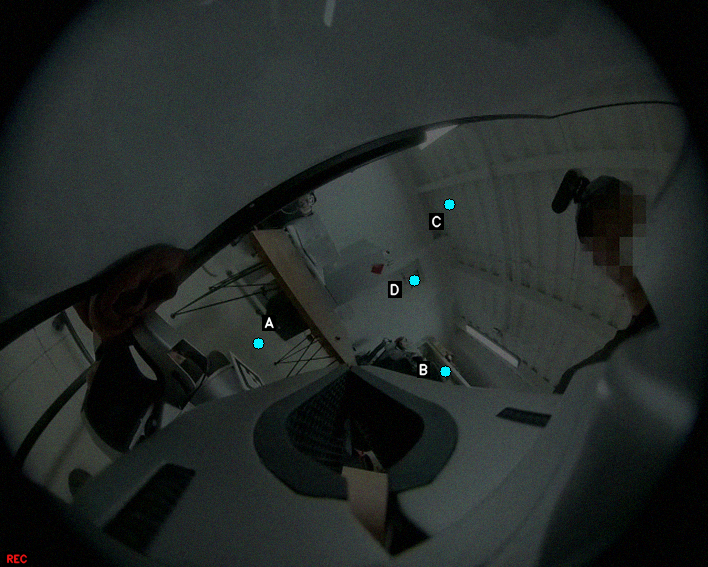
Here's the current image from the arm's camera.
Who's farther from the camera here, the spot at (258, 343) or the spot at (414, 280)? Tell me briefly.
Farther: the spot at (414, 280)
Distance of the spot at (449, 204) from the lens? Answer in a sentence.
I'd say 7.3 ft.
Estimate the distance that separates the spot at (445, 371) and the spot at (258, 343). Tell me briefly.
11.3 ft or so.
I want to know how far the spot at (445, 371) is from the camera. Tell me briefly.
Estimated at 9.5 ft.
